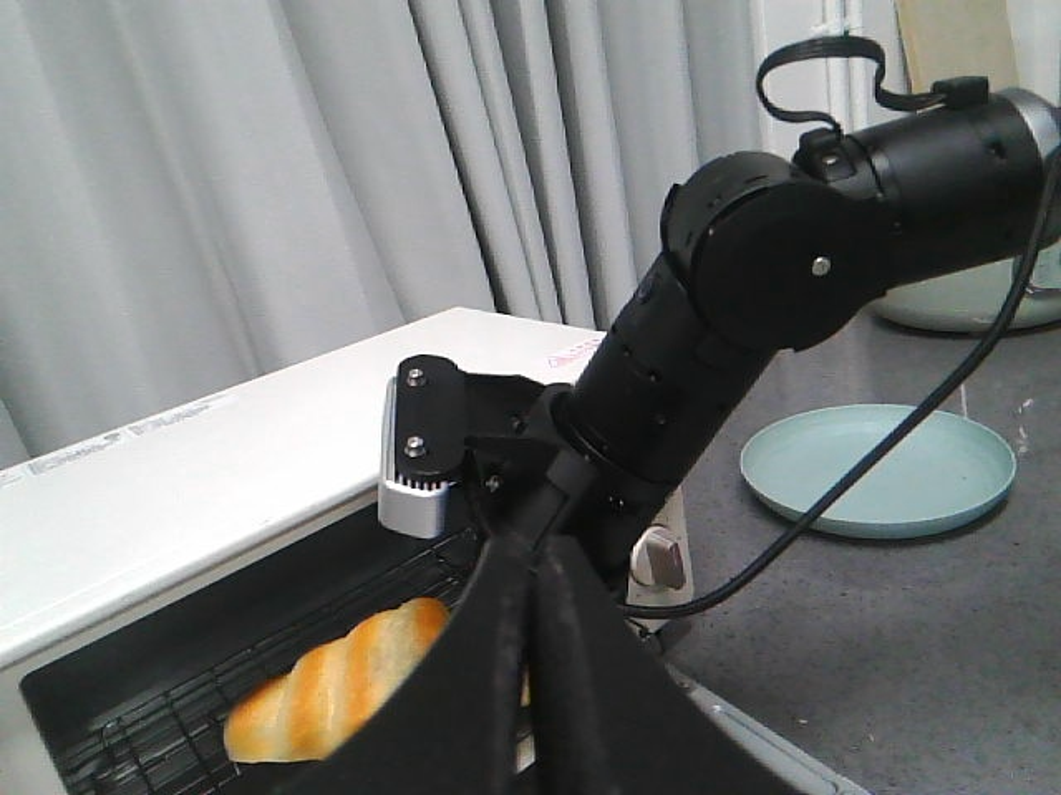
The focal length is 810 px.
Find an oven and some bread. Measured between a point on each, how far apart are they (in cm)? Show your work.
Oven: pixel (218, 466), depth: about 39.1 cm
Bread: pixel (334, 686), depth: about 36.7 cm
Difference across the image: about 11.3 cm
Depth difference = 39.1 - 36.7 = 2.4 cm
Total distance = sqrt(difference across the image^2 + depth difference^2) = sqrt(11.3^2 + 2.4^2) = 11.6 cm
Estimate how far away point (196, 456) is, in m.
0.409
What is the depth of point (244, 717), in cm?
39.0
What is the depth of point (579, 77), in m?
0.786
